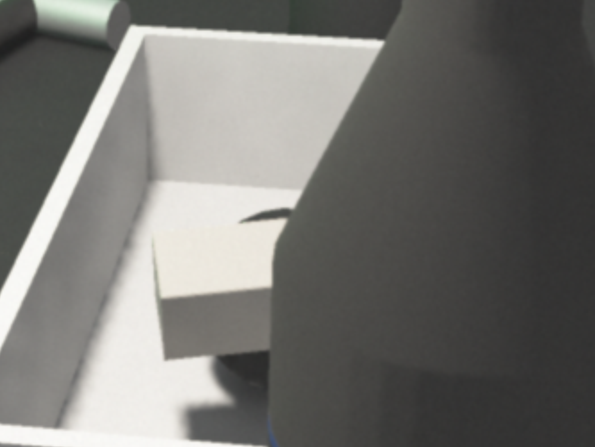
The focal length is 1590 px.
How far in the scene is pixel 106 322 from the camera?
0.622m

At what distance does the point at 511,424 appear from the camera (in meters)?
0.283

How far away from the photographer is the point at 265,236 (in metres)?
0.517

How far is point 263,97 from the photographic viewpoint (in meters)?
0.702

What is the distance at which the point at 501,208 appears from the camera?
27.4 centimetres

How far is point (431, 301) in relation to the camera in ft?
0.910

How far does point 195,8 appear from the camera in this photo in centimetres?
92.0

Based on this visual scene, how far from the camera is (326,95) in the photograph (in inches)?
27.49
